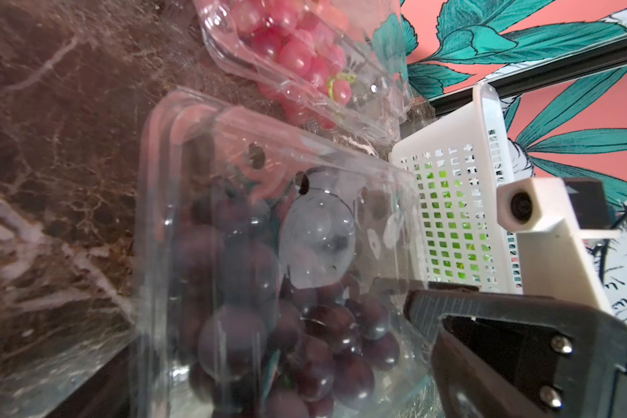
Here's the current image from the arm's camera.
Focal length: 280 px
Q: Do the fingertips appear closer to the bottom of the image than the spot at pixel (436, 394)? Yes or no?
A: no
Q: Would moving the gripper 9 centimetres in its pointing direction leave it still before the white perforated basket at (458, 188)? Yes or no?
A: yes
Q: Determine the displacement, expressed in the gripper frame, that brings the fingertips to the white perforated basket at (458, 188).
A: right by 16.7 centimetres, then down by 3.9 centimetres, then forward by 18.9 centimetres
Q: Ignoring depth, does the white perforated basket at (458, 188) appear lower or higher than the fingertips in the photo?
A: higher
